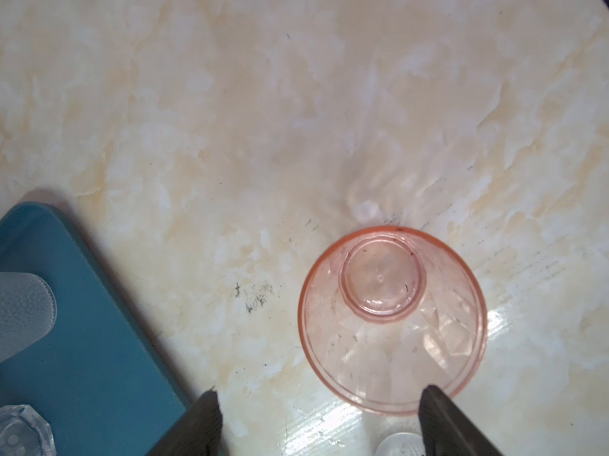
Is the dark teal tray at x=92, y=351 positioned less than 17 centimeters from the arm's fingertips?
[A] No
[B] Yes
A

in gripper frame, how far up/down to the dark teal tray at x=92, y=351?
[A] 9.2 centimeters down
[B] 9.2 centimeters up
A

